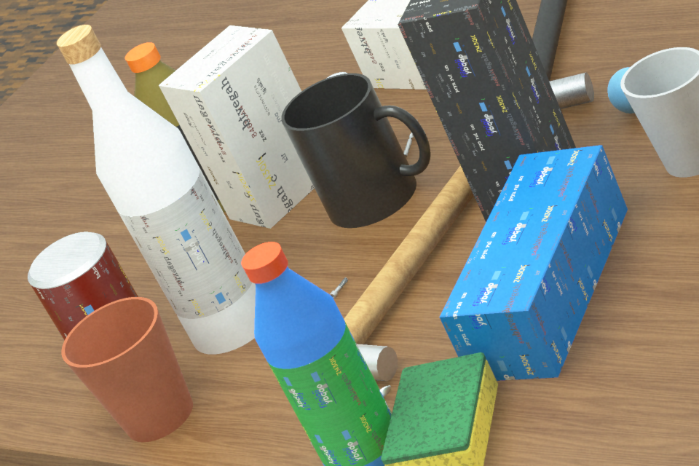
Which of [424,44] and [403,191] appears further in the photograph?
[403,191]

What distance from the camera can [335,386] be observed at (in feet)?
4.477

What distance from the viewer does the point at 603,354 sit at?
1.419 meters

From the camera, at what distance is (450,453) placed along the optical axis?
135.4 cm

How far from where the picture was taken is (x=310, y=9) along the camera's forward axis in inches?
83.27

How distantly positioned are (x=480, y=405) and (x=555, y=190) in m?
0.202

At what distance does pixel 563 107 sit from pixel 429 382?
0.397m

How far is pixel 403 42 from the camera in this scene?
6.015 ft

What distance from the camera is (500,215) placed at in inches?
59.03

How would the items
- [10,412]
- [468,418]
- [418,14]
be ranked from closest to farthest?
[468,418] < [418,14] < [10,412]

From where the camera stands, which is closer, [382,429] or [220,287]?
[382,429]

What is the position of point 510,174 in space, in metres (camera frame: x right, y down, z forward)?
(0.129, -0.047, 1.544)

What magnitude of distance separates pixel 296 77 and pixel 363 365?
0.663 metres

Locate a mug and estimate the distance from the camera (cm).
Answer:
(354, 149), 166.0 cm

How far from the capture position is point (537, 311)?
1398mm

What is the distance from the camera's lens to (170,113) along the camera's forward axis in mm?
1764

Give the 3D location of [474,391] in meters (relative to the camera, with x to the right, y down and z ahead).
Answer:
(0.090, 0.114, 1.389)

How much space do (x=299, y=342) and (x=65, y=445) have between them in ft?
1.146

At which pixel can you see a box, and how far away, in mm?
(485, 87), 1537 mm
